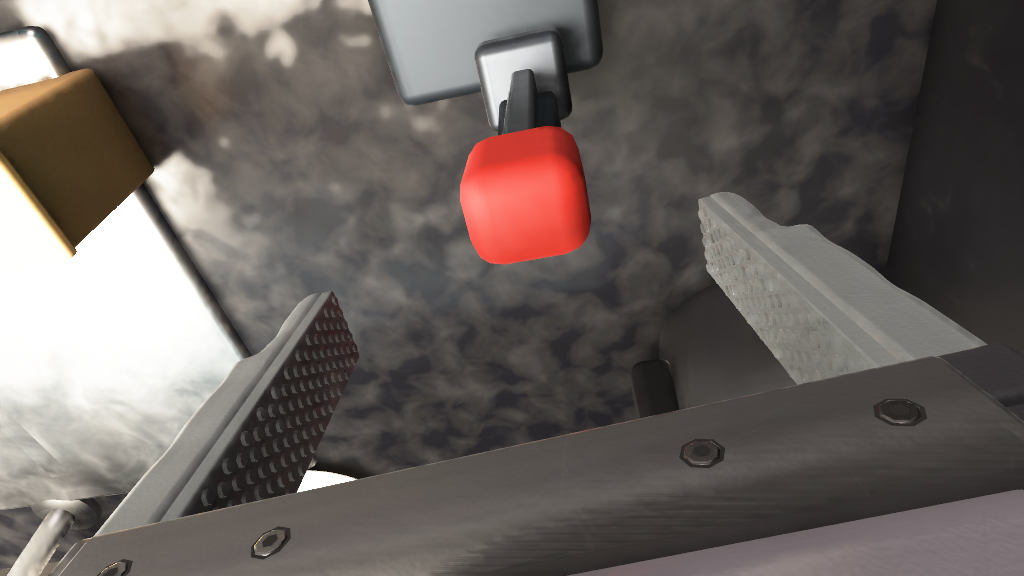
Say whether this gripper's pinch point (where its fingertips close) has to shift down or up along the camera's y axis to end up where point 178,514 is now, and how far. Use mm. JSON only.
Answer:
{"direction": "down", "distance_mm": 39}

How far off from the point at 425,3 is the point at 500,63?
0.241 feet

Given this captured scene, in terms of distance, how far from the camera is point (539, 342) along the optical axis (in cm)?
70.8

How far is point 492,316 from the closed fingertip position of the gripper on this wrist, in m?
0.501

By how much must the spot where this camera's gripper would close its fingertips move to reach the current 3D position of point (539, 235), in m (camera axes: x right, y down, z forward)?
(0.006, -0.014, 0.004)

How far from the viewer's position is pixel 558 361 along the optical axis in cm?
72.6

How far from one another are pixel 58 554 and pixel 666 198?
3.568 feet

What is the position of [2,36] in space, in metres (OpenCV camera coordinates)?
(-0.412, -0.203, 0.495)

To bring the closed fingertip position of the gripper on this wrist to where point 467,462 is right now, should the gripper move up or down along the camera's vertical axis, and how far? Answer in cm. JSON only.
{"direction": "down", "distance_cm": 2.4}

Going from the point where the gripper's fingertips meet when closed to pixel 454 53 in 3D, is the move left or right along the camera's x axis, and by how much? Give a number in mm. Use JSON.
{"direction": "left", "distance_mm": 44}

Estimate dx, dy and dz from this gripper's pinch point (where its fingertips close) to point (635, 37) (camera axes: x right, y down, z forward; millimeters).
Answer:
(100, -205, 320)

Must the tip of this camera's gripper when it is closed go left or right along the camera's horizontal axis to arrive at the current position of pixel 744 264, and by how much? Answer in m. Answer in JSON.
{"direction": "right", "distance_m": 0.052}

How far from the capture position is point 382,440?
81.3cm

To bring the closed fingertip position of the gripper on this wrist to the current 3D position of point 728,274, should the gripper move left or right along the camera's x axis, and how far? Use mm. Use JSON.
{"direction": "right", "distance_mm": 54}

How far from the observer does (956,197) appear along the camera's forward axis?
1.661 feet

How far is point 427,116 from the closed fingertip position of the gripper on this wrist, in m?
0.399

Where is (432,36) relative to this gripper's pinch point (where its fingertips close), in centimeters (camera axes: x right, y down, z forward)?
(-5.9, -17.8, 25.3)

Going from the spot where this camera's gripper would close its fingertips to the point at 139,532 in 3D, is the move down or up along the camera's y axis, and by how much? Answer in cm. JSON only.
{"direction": "down", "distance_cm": 3.4}

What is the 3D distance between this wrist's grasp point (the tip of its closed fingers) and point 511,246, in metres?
0.013

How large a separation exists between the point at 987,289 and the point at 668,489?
0.557 metres
